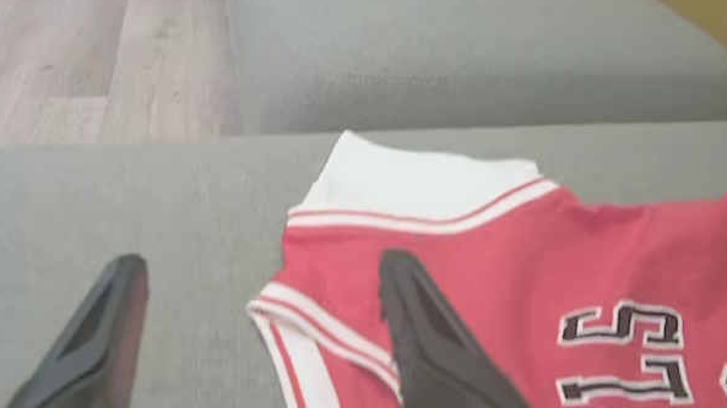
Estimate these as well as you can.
Report the depth value at the point at (216,376). Answer in a sentence.
Seen from the camera, the point at (216,376) lies at a depth of 25.8cm.

Report the depth value at the jersey at (703,278). Answer in a sentence.
Seen from the camera, the jersey at (703,278) lies at a depth of 33.3cm.

Report the depth value at the point at (476,368). Answer in a sentence.
Seen from the camera, the point at (476,368) lies at a depth of 8.2cm.

Report the depth value at the point at (171,60). Answer in a sentence.
Seen from the camera, the point at (171,60) lies at a depth of 136.4cm.

